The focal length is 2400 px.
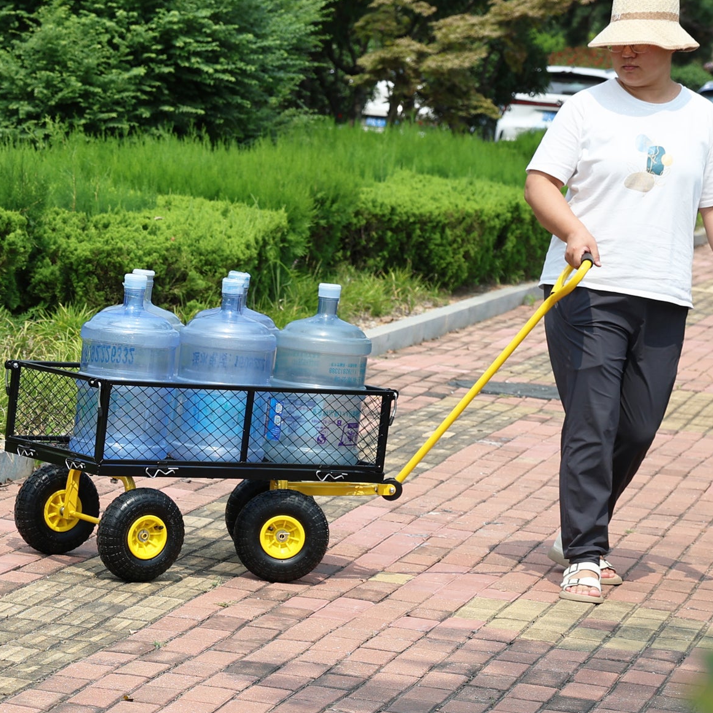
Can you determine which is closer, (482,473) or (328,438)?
(328,438)

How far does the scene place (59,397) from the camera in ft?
32.5

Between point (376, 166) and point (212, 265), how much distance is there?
6.68 metres

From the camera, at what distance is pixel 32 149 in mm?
17043

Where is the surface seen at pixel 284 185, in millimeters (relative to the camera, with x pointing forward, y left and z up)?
(16621, 497, 1186)

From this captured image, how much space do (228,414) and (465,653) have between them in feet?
4.47

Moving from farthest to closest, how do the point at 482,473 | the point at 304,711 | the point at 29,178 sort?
1. the point at 29,178
2. the point at 482,473
3. the point at 304,711

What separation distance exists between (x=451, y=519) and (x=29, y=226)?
15.3 feet

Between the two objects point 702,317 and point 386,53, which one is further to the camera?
point 386,53

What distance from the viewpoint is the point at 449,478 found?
1115 cm

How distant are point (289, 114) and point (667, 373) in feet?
53.9

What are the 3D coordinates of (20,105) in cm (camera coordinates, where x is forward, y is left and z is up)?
(1904, 266, 199)

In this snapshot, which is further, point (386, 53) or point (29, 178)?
point (386, 53)

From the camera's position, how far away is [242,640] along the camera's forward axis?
7.20m

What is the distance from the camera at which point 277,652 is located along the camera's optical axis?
7045 mm

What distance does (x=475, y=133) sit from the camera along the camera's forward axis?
3320 centimetres

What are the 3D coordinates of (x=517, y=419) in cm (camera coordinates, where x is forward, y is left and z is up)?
(1349, -90, -35)

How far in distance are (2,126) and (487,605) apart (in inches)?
464

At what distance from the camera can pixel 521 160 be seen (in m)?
24.9

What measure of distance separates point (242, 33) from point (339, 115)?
16159mm

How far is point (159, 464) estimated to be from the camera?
787cm

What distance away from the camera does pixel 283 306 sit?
51.0ft

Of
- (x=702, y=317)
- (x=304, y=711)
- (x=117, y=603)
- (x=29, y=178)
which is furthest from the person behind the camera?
(x=702, y=317)
